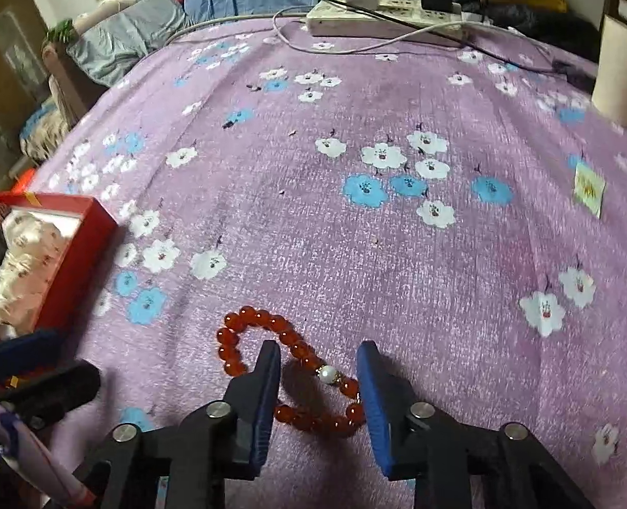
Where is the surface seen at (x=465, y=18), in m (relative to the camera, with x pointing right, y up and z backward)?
(0.180, 0.287, -0.265)

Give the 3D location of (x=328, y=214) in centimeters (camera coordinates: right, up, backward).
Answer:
(0.8, 2.1, -16.7)

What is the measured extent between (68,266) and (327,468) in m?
0.182

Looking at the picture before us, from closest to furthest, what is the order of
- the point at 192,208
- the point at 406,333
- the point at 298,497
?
the point at 298,497 < the point at 406,333 < the point at 192,208

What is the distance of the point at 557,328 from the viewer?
112mm

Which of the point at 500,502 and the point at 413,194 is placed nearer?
the point at 500,502

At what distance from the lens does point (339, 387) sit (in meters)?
0.120

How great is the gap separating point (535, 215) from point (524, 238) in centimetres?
2.1

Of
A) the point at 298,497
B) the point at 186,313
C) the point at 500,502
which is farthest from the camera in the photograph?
the point at 186,313

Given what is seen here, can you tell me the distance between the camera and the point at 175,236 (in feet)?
0.581

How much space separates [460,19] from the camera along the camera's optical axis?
251mm

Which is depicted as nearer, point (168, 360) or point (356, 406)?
point (356, 406)

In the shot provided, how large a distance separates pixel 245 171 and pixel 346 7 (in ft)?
0.895

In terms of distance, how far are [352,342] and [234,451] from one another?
7.6 cm

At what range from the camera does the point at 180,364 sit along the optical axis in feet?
0.443

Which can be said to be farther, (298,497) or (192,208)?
(192,208)

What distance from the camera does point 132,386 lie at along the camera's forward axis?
0.429ft

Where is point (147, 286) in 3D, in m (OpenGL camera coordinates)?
(-0.094, -0.017, -0.161)

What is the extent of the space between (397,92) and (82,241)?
25.2cm

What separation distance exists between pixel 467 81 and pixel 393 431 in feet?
0.896

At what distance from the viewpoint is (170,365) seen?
135mm

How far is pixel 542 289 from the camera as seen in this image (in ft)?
0.407

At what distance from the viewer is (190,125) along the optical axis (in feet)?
0.799
